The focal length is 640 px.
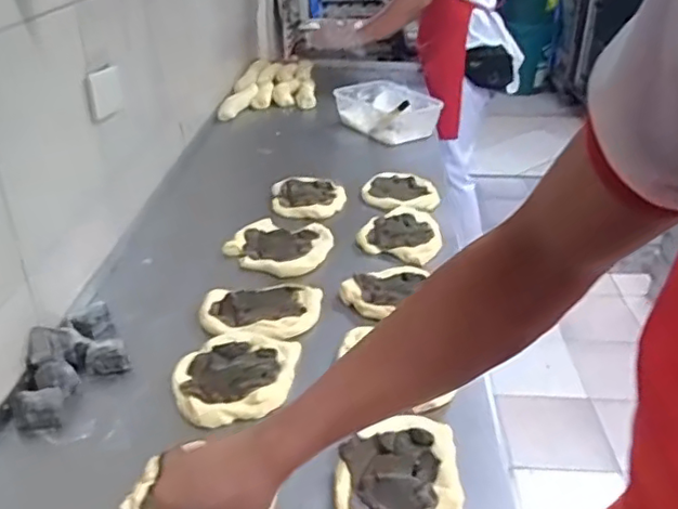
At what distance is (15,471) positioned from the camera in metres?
0.73

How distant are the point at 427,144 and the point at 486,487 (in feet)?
3.08

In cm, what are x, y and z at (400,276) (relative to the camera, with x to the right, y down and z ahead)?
(10.2, 3.7, 106.7)

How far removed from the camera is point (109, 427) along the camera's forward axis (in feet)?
2.60

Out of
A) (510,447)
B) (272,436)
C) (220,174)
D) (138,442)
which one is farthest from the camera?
(510,447)

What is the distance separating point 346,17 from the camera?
8.894 feet

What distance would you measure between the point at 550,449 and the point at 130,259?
128.9cm

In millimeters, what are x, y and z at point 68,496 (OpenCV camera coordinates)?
(-300, 268, 711)

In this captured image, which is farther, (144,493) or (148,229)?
(148,229)

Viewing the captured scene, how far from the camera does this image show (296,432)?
0.46 m

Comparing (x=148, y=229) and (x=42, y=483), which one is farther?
(x=148, y=229)

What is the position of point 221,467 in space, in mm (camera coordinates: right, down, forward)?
(-84, 153, 461)

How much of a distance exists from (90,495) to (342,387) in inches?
16.72

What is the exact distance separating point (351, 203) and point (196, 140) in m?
0.48

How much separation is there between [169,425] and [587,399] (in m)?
1.46

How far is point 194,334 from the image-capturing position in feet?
3.13

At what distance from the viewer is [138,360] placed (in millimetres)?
889

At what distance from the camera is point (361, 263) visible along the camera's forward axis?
111.6 centimetres

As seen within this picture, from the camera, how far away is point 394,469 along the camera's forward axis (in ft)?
2.35

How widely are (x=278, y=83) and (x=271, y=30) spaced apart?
1.771ft

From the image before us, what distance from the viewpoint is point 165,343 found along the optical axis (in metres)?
0.93

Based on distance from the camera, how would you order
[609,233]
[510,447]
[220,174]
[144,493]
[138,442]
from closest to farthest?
[609,233] → [144,493] → [138,442] → [220,174] → [510,447]
